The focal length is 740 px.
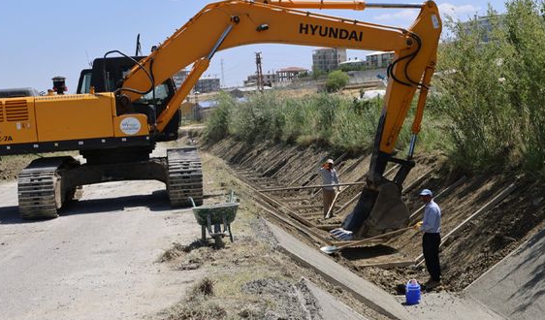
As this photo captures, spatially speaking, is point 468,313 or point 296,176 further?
point 296,176

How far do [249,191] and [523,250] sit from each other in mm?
10167

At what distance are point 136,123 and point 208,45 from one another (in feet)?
7.37

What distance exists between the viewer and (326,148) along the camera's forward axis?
28.3m

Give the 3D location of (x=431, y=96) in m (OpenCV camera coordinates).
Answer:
(3.70, -1.48, 17.20)

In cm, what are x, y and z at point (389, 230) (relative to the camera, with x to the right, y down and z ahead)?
(223, 134, 1409)

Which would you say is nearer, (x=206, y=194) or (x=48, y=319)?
(x=48, y=319)

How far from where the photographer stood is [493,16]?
15.7 meters

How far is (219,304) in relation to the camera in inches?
303

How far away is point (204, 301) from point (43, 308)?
6.74ft

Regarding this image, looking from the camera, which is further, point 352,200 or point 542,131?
point 352,200

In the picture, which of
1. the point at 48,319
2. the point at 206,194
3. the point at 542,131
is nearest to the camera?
the point at 48,319

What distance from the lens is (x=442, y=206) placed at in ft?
51.2

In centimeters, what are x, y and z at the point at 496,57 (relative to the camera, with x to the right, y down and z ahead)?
(467, -214, 1534)

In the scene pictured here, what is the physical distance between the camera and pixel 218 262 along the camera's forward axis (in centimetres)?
1029

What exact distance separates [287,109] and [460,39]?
22.2m

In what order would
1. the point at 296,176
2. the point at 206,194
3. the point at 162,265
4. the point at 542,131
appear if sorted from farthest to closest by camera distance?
the point at 296,176
the point at 206,194
the point at 542,131
the point at 162,265

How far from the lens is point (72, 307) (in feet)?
28.1

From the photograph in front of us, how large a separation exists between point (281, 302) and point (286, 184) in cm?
2002

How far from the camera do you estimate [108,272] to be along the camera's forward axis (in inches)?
405

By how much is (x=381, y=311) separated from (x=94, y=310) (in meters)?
4.10

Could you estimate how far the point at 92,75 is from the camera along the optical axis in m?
16.8

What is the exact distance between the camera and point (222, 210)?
36.1 ft
